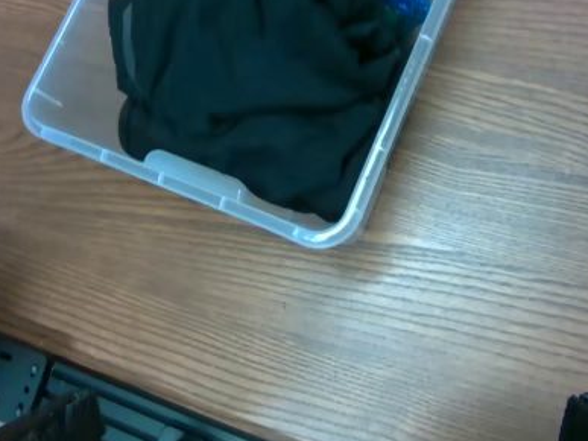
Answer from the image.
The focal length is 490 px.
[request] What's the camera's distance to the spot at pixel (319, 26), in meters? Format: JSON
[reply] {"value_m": 0.305}
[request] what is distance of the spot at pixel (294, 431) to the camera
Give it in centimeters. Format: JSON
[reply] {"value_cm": 41.8}
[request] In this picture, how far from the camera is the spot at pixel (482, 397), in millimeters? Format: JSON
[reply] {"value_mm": 384}
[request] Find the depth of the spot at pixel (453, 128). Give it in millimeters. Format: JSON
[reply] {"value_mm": 436}
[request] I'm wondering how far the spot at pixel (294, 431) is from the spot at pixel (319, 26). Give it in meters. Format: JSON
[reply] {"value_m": 0.320}
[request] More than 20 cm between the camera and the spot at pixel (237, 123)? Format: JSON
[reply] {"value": true}
